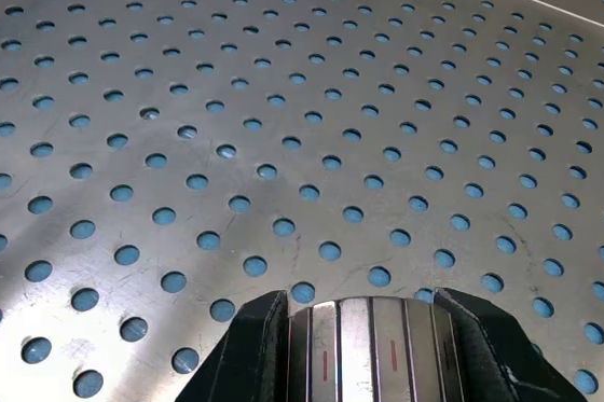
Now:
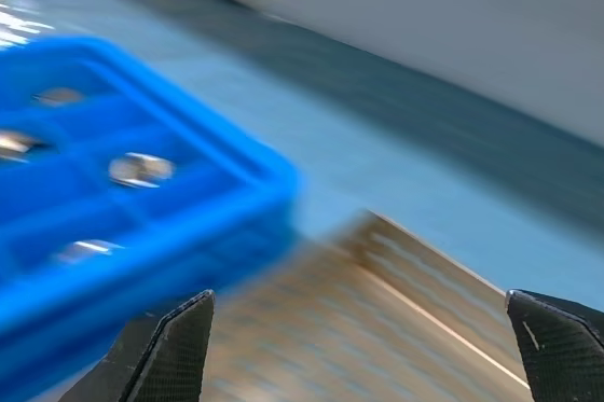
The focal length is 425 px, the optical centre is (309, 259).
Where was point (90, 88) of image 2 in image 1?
out of view
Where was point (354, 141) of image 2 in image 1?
out of view
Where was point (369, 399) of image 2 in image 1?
out of view
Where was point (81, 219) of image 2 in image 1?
out of view
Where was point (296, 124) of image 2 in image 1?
out of view
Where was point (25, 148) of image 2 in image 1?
out of view
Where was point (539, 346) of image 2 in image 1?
on the gripper
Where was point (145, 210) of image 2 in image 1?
out of view
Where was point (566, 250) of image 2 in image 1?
out of view
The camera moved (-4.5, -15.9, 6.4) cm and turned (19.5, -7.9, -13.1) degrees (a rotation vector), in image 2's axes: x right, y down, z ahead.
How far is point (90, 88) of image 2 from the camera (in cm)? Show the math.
Match in image 1: out of view, so can't triangulate
Estimated depth ≈ 29.5 cm
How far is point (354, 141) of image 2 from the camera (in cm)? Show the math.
Match in image 1: out of view, so can't triangulate
Estimated depth ≈ 36.2 cm
